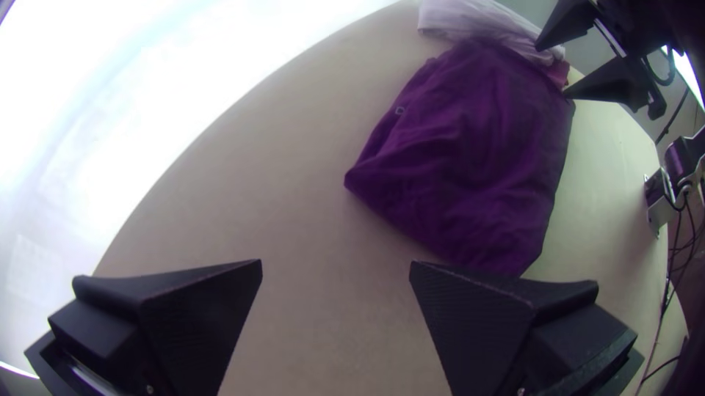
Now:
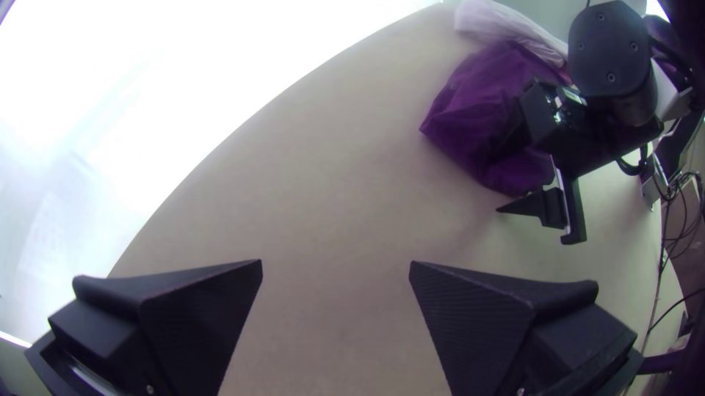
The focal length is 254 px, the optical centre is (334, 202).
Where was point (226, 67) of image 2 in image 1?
[162, 100]
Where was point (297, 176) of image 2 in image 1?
[206, 243]
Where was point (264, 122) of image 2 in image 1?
[184, 172]
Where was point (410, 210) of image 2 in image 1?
[321, 292]
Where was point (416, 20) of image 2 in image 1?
[372, 22]
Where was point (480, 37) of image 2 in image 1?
[449, 35]
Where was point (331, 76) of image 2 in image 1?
[258, 106]
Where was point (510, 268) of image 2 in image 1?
hidden
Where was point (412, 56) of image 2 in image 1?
[357, 68]
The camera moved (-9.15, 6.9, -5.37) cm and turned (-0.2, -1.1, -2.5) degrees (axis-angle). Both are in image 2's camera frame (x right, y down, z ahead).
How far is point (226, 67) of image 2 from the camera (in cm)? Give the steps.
In image 1: (162, 100)
Lens distortion: too large to triangulate
Estimated depth ≈ 44.0 cm
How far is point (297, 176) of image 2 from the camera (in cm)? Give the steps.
In image 1: (206, 243)
Lens distortion: too large to triangulate
Estimated depth ≈ 30.5 cm
